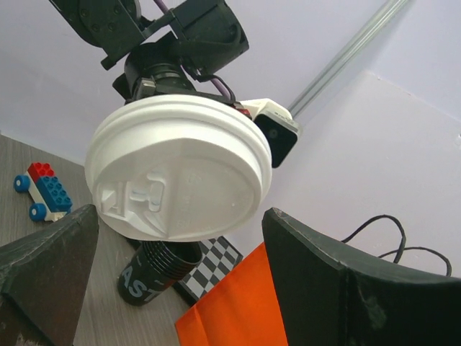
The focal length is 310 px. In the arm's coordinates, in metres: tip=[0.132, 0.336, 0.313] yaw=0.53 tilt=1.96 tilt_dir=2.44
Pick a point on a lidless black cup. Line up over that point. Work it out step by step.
Lidless black cup: pixel (165, 259)
Where the gripper would land: below the image
Error right in the image ≈ 0.103 m
Error up in the image ≈ 0.237 m
Image right, in the arm's axes = (cos(yaw), sin(yaw)) = (cos(0.53), sin(0.53)) = (0.863, 0.506)
Image up, in the arm's axes = (-sin(yaw), cos(yaw)) = (-0.506, 0.863)
Move = error right × image right + error up × image up = 0.103 × (0.863, 0.506) + 0.237 × (-0.506, 0.863) = (-0.031, 0.257) m
Target = tip + move = (0.132, 0.336) + (-0.031, 0.257) = (0.101, 0.593) m
Length of the move = √((-0.031)² + 0.257²) = 0.259 m
Lined up to begin with (within 0.02 m)? 0.259 ≥ 0.02, so no
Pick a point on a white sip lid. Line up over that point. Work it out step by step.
White sip lid: pixel (179, 160)
Where the gripper would land: below the image
Error right in the image ≈ -0.021 m
Error up in the image ≈ -0.022 m (measured parallel to the ground, though from here the point appears above the landing spot)
Image right, in the arm's axes = (cos(yaw), sin(yaw)) = (cos(0.53), sin(0.53)) = (0.863, 0.506)
Image up, in the arm's axes = (-sin(yaw), cos(yaw)) = (-0.506, 0.863)
Move = error right × image right + error up × image up = -0.021 × (0.863, 0.506) + (-0.022) × (-0.506, 0.863) = (-0.007, -0.030) m
Target = tip + move = (0.132, 0.336) + (-0.007, -0.030) = (0.125, 0.306) m
Length of the move = √((-0.007)² + (-0.030)²) = 0.031 m
Lined up to begin with (within 0.02 m)? 0.031 ≥ 0.02, so no
